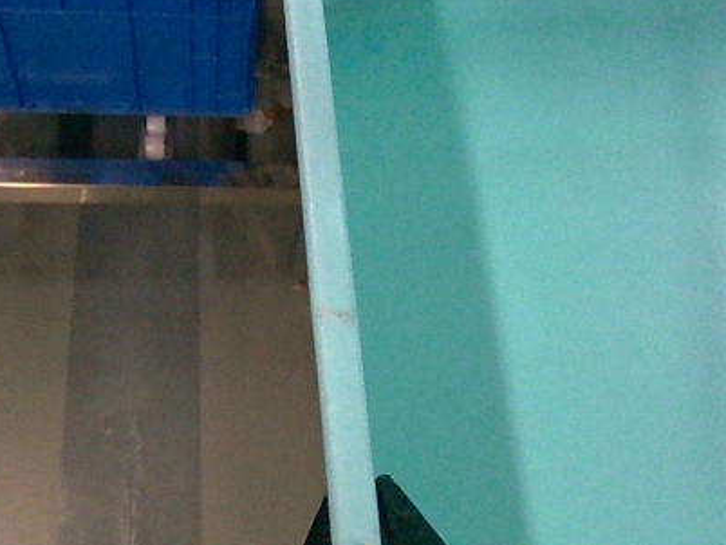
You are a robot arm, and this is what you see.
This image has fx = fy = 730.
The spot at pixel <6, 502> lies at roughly 865mm from the camera.
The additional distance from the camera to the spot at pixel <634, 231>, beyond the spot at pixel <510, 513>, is 28mm.
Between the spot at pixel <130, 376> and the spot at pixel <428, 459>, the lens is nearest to the spot at pixel <428, 459>.
